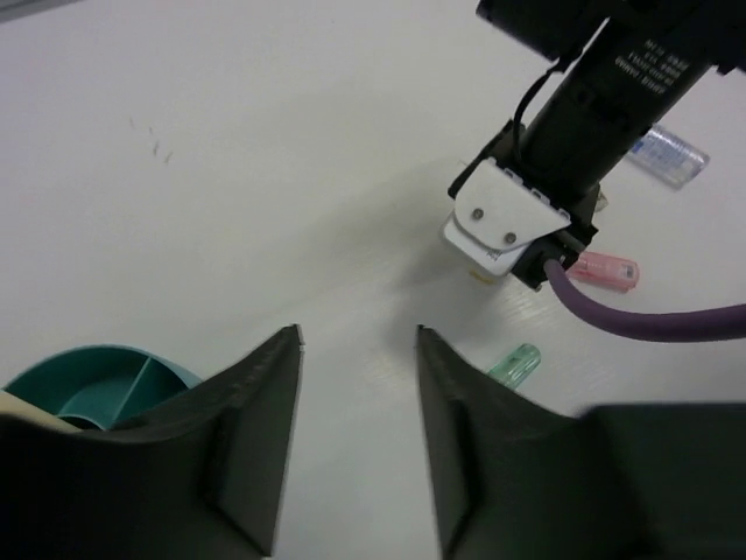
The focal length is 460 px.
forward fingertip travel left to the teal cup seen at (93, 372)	7.4 cm
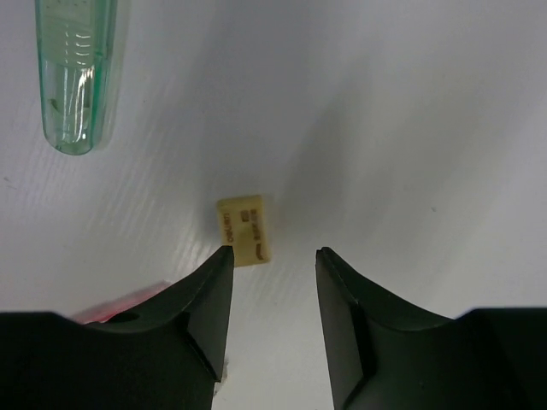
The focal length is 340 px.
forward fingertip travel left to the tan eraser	1.6 cm
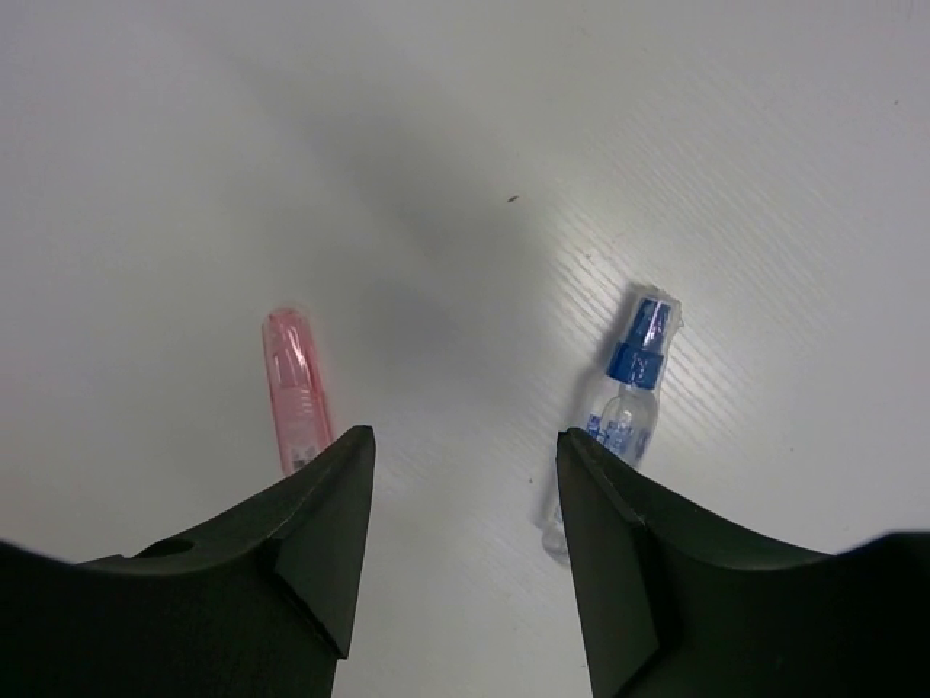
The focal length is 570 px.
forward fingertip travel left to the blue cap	7.8 cm
